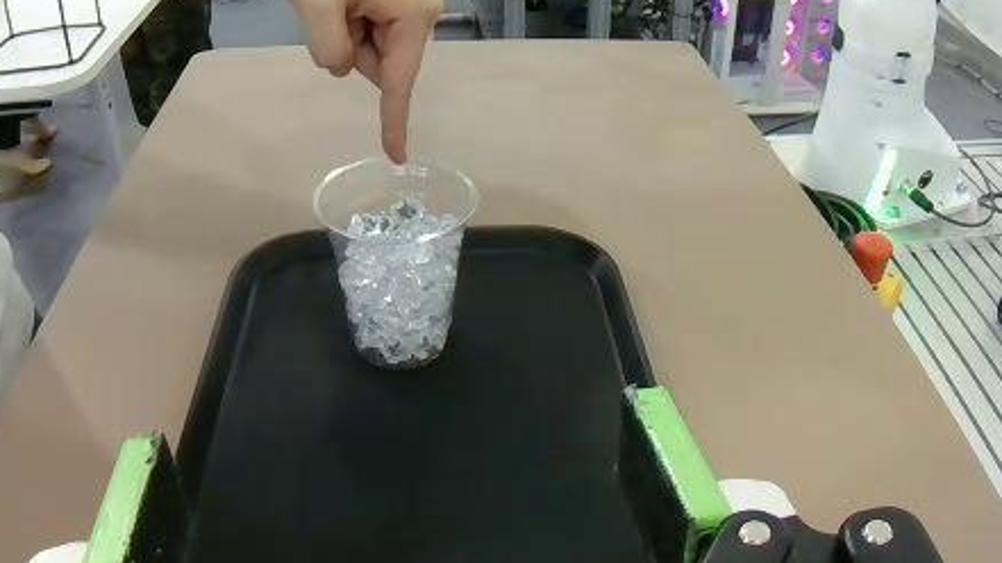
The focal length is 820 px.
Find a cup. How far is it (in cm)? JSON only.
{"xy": [407, 312], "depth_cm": 45.7}
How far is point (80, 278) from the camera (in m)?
0.57
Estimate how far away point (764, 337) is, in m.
0.50
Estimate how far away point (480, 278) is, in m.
0.56
